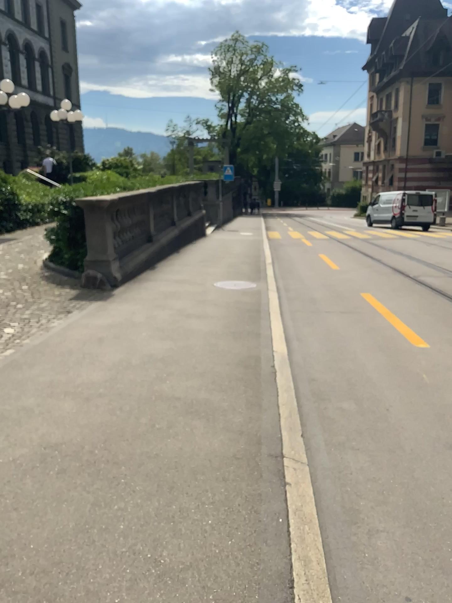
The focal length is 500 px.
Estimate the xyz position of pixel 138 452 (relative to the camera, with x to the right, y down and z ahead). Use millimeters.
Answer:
(-479, 875, 2791)

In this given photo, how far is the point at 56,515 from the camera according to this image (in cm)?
223

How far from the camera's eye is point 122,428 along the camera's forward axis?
3064 millimetres

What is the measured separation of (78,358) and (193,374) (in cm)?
110

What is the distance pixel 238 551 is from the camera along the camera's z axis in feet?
6.68

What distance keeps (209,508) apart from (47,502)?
76 cm

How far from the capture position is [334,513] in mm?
2410

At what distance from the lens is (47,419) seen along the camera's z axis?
125 inches

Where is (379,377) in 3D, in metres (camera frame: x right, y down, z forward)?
(1.27, 0.67, 4.13)

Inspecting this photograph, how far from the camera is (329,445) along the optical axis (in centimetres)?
309

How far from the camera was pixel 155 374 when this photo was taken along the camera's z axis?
396 cm

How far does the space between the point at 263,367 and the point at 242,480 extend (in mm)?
1747

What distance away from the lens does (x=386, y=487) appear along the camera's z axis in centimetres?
263

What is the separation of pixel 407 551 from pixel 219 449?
1092 mm

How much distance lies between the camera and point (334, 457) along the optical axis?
2941 mm

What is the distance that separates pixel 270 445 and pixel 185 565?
108cm

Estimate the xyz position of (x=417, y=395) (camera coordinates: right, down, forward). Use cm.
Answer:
(145, 76, 380)

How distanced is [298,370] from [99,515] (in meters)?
2.37
